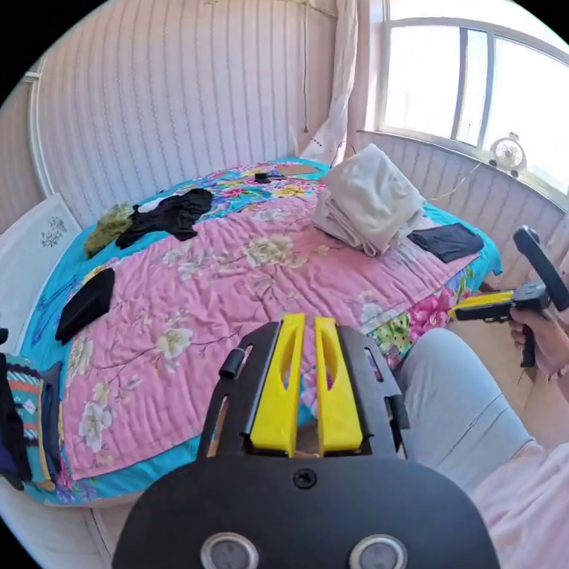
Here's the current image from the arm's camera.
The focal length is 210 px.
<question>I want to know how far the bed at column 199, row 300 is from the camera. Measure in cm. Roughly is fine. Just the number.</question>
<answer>62</answer>
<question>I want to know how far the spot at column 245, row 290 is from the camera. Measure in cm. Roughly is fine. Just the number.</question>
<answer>64</answer>
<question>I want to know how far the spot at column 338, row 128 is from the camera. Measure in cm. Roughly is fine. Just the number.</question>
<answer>196</answer>
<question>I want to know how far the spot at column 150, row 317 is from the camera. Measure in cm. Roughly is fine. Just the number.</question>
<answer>58</answer>
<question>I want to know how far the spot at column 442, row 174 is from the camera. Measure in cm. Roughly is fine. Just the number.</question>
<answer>132</answer>
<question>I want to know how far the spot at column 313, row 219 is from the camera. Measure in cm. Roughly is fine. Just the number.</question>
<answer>86</answer>
